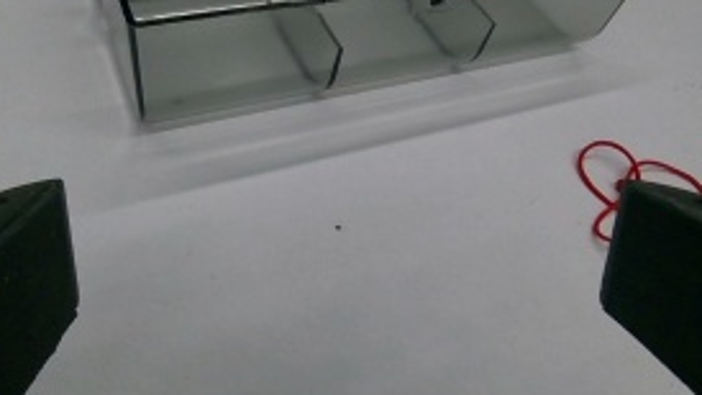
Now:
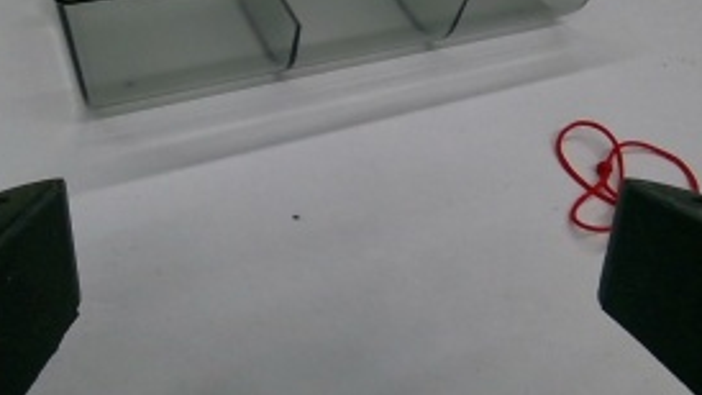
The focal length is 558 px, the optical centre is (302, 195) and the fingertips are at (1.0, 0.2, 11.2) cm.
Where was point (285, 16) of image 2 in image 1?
[327, 40]
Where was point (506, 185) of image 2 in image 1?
[531, 200]
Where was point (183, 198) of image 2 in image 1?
[231, 209]
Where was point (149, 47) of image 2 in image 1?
[204, 67]
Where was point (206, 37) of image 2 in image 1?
[251, 58]
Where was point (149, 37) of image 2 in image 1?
[206, 57]
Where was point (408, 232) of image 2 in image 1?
[442, 242]
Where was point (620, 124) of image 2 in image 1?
[637, 144]
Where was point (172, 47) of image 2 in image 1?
[224, 67]
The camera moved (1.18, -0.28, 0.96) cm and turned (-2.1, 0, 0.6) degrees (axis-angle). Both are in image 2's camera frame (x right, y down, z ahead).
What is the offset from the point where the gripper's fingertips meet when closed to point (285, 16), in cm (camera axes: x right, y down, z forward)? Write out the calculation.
In image 1: (327, 40)
Lens distortion: small
Corrected for the turn = (327, 40) rotated by (2.1, 0, -0.6) degrees = (326, 17)
Disparity in x = 326 - 285 = 41 px
Pixels from centre = 326 - 302 = 24 px
Depth = (focal length * move right - pixels from centre * move ahead) / disparity = (558 * 1.18 - 24 * 0.96) / 41 = (658.44 - 23.04) / 41 = 635.4 / 41 = 15.5 cm
Right of the camera = (x - centre x) * depth / focal length = (285 - 302) * 15.5 / 558 = -0.5 cm
Down from the camera = (y - centre y) * depth / focal length = (16 - 195) * 15.5 / 558 = -5.0 cm
From the fingertips = (right, down, depth) - fingertips = (-0.5, -5.0, 15.5) - (1.0, 0.2, 11.2) = (-1.5, -5.2, 4.3) cm
Would the fingertips close on that exact spot? no
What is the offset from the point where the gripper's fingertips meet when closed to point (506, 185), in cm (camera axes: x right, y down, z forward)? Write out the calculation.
In image 1: (531, 200)
Lens distortion: small
Corrected for the turn = (531, 200) rotated by (2.1, 0, -0.6) degrees = (531, 177)
Disparity in x = 531 - 506 = 25 px
Pixels from centre = 531 - 302 = 229 px
Depth = (focal length * move right - pixels from centre * move ahead) / disparity = (558 * 1.18 - 229 * 0.96) / 25 = (658.44 - 219.84) / 25 = 438.6 / 25 = 17.5 cm
Right of the camera = (x - centre x) * depth / focal length = (506 - 302) * 17.5 / 558 = 6.4 cm
Down from the camera = (y - centre y) * depth / focal length = (185 - 195) * 17.5 / 558 = -0.3 cm
From the fingertips = (right, down, depth) - fingertips = (6.4, -0.3, 17.5) - (1.0, 0.2, 11.2) = (5.4, -0.5, 6.3) cm
Would the fingertips close on that exact spot? no
